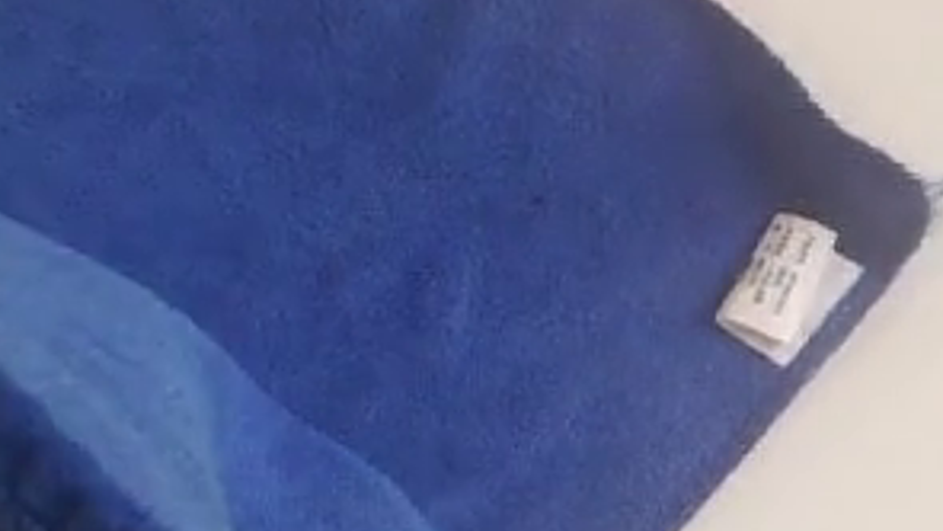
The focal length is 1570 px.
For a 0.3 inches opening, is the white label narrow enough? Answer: No
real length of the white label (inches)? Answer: ~1.1 inches
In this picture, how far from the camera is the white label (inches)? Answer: ~12.9 inches
